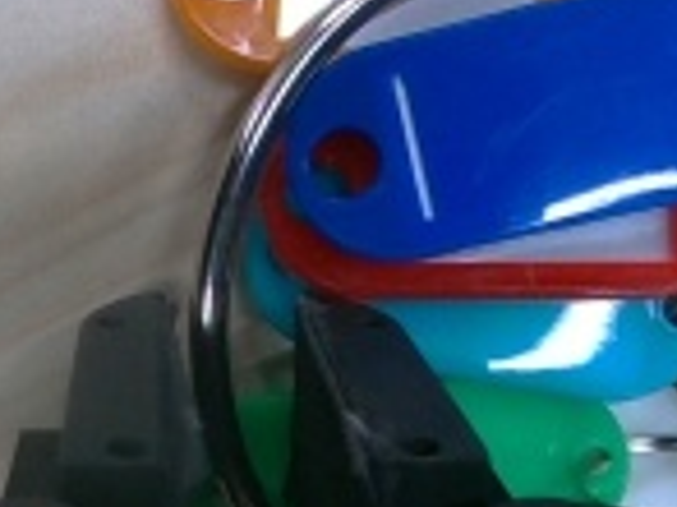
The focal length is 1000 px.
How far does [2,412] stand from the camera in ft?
0.343

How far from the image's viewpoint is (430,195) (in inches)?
3.47

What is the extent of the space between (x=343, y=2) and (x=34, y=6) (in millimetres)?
32

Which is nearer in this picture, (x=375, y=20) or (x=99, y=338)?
(x=99, y=338)

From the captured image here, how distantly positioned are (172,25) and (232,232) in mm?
26

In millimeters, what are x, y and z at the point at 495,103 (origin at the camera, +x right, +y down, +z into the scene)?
(12, -12, 89)

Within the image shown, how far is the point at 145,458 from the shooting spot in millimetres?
70

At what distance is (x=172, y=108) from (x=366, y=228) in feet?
0.097

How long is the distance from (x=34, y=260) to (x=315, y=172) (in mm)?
34

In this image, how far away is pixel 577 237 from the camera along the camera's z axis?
94mm

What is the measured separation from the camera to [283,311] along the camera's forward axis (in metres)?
0.094

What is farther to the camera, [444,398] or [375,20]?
[375,20]

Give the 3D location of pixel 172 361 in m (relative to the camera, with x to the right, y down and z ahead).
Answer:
(-0.015, 0.009, 0.086)

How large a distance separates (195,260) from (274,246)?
0.046ft

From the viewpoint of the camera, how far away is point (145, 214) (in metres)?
0.107

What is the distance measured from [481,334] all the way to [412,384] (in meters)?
0.015

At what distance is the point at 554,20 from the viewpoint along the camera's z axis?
0.090 m

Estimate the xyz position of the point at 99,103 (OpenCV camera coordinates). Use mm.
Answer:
(-25, -16, 103)

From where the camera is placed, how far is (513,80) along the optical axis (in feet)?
0.292

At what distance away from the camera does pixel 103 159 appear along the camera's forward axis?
10.4 cm
